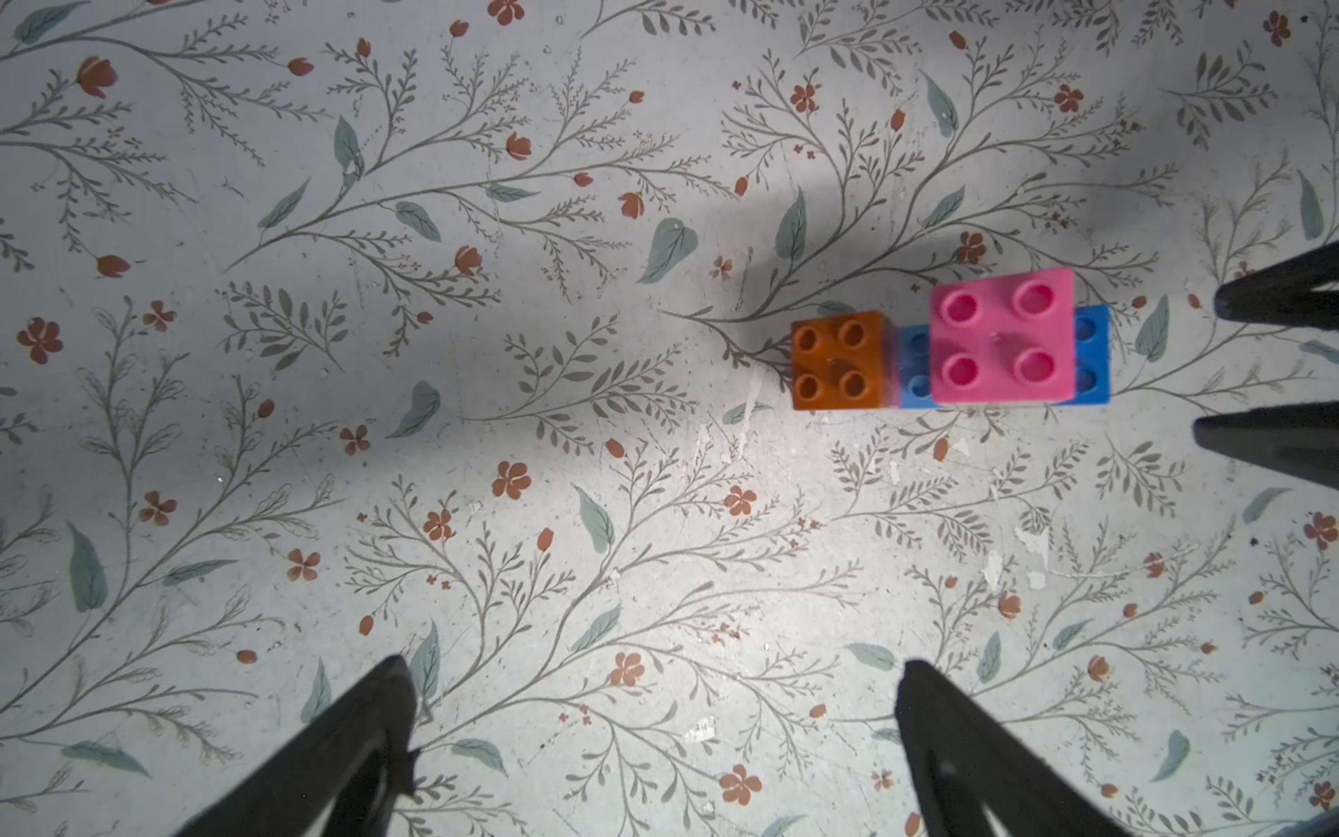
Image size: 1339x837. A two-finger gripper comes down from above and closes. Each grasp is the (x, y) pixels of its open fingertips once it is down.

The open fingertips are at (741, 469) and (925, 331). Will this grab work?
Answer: No

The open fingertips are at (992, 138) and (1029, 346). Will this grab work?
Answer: No

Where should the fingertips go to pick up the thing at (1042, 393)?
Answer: [[928, 465], [993, 241]]

